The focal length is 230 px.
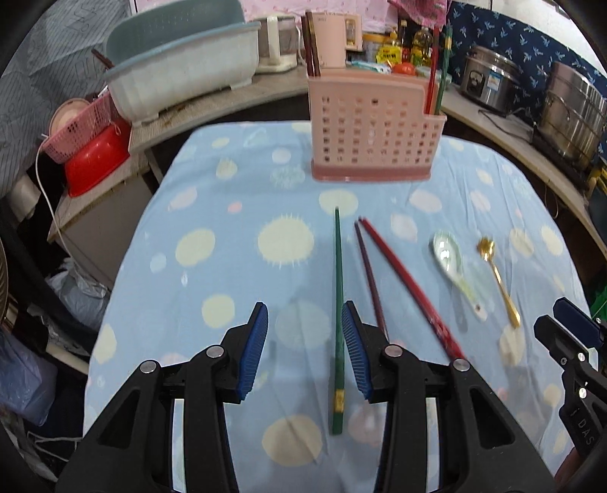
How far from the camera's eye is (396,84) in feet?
0.659

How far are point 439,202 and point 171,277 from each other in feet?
1.163

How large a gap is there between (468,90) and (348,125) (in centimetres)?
82.3

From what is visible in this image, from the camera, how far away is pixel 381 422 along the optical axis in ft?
0.462

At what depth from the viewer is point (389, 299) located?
20.8 centimetres

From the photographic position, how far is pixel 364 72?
0.243 metres

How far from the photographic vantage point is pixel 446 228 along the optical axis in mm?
255

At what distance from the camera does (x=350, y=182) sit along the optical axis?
12.29 inches

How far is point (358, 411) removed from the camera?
0.489ft

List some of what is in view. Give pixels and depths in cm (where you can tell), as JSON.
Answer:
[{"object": "teal dish rack", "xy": [178, 72], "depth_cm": 35.7}, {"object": "red chopstick", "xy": [410, 284], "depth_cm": 21.3}, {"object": "gold spoon", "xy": [497, 277], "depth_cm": 20.7}, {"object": "rice cooker", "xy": [489, 83]}, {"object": "red basin", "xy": [94, 159]}, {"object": "purple chopstick", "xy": [370, 277], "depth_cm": 22.2}]

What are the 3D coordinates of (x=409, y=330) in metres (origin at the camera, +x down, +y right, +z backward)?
(0.076, 0.096, -0.188)

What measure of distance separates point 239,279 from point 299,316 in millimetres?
72

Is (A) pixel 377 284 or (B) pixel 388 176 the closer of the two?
(A) pixel 377 284

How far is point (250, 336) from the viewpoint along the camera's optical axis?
9.0 centimetres

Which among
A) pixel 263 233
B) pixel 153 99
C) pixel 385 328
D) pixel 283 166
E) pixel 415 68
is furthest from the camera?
pixel 415 68

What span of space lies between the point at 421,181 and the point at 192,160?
37.4 cm

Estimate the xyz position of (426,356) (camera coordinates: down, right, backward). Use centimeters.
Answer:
(9.8, 10.9, -17.1)

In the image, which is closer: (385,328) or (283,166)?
(385,328)
